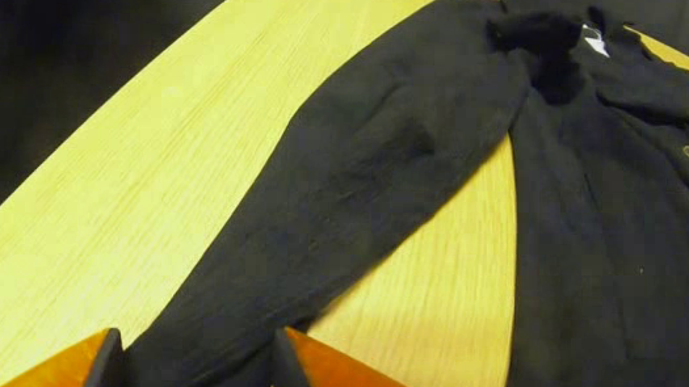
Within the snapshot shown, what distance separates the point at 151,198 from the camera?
164 mm

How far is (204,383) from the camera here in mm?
116

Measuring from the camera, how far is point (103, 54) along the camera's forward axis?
648 mm

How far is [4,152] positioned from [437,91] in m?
0.526

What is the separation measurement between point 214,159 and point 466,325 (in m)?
0.141

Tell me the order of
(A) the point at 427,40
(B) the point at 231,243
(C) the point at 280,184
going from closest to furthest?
(B) the point at 231,243, (C) the point at 280,184, (A) the point at 427,40

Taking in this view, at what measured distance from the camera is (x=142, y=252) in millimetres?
145

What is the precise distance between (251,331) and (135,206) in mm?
80

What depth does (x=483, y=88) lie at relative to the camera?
26.9 cm

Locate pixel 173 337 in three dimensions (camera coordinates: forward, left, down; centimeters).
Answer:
(12.4, 5.3, 5.7)

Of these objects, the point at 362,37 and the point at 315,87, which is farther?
the point at 362,37

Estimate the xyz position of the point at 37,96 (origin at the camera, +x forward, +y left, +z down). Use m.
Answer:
(0.471, 0.442, -0.163)

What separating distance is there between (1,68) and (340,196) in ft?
1.676

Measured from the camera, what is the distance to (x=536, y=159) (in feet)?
0.745

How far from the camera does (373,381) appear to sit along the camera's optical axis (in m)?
0.104

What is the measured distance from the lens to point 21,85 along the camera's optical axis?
0.431m

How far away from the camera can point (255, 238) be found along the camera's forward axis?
0.524ft

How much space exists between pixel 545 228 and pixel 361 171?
0.100 meters

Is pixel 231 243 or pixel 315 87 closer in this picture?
pixel 231 243

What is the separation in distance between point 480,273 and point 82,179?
186 millimetres

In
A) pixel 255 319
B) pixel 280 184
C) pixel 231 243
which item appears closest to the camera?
pixel 255 319

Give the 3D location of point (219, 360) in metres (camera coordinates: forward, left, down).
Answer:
(0.122, 0.036, 0.063)

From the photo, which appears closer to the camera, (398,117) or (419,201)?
(419,201)
